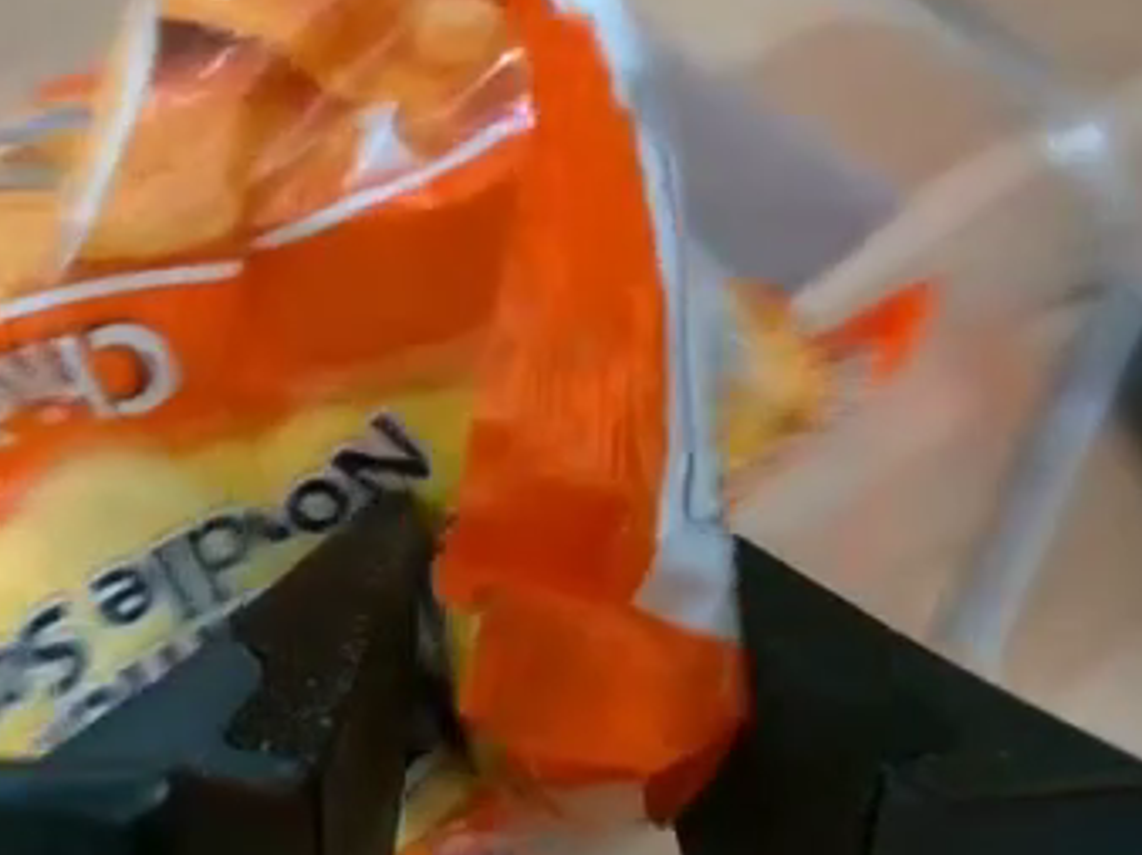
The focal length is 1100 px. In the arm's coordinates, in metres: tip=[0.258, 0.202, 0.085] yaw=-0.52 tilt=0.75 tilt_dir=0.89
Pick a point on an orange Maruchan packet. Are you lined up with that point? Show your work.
Orange Maruchan packet: at (305, 261)
Going straight down, the gripper lands at: (516, 532)
Offset right in the image ≈ -0.023 m
Offset up in the image ≈ 0.022 m
Image right, in the arm's axes = (cos(yaw), sin(yaw)) = (cos(-0.52), sin(-0.52)) = (0.868, -0.497)
Image up, in the arm's axes = (-sin(yaw), cos(yaw)) = (0.497, 0.868)
Move = offset right × image right + offset up × image up = -0.023 × (0.868, -0.497) + 0.022 × (0.497, 0.868) = (-0.009, 0.031) m
New position = tip + move = (0.258, 0.202) + (-0.009, 0.031) = (0.249, 0.233) m
Distance to move = √((-0.009)² + 0.031²) = 0.032 m
Lined up (within 0.02 m)? 0.032 ≥ 0.02, so no
